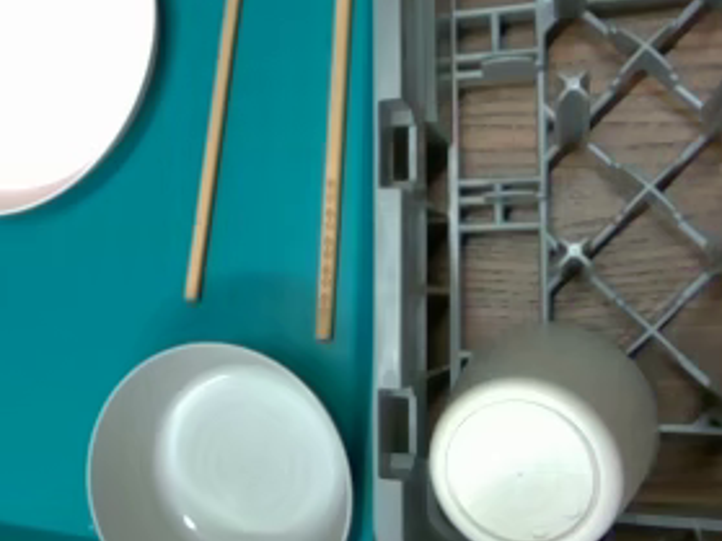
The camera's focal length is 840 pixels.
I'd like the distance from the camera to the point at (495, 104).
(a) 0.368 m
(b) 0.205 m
a
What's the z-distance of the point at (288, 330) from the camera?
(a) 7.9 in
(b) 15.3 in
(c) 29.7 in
b
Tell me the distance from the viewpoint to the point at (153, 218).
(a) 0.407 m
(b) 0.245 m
a
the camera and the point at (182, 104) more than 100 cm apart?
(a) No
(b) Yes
a
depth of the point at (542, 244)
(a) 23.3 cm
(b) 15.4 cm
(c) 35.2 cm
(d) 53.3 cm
c
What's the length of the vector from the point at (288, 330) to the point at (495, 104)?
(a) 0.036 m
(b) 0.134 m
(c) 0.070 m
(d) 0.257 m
b
